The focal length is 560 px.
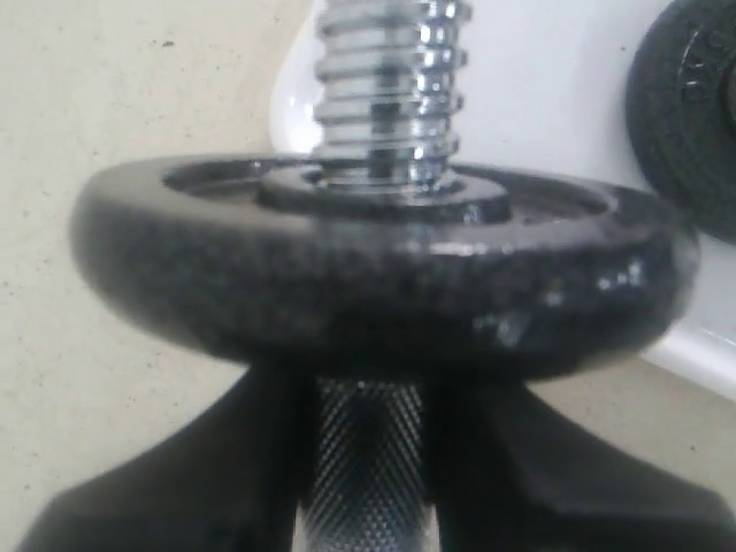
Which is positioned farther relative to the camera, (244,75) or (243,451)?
(244,75)

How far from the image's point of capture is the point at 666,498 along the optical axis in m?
0.060

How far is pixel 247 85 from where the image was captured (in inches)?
7.39

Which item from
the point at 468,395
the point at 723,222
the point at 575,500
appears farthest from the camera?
the point at 723,222

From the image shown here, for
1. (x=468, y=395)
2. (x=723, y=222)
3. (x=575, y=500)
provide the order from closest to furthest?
1. (x=575, y=500)
2. (x=468, y=395)
3. (x=723, y=222)

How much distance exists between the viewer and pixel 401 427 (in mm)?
94

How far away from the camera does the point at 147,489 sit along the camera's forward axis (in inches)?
2.41

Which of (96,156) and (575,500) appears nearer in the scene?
(575,500)

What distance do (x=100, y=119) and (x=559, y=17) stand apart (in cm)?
15.6

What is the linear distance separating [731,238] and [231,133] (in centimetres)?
15.8

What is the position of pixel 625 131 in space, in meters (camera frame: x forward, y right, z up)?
(0.183, 0.083, 0.038)

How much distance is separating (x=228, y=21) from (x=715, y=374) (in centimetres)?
19.4

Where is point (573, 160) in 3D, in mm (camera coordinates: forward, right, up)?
(184, 67, 29)

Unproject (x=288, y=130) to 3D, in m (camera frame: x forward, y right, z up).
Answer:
(0.184, -0.025, 0.039)

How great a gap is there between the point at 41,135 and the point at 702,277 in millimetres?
219

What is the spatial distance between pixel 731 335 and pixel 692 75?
80mm

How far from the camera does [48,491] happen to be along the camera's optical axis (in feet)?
0.589

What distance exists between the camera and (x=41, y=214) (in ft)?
0.621

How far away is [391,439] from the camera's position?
93mm

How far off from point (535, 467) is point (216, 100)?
0.158 meters

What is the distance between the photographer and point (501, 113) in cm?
18.8

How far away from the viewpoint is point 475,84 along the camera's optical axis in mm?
192

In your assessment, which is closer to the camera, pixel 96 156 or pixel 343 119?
pixel 343 119
